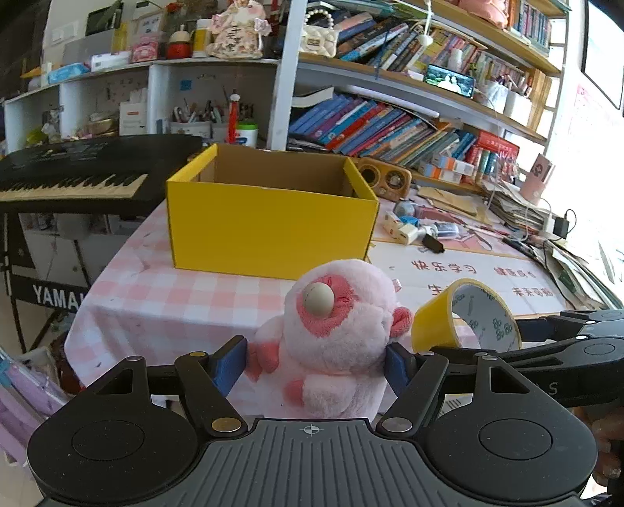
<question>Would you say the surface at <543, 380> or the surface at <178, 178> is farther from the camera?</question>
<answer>The surface at <178, 178>.</answer>
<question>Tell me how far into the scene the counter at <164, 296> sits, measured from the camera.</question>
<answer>299 mm.</answer>
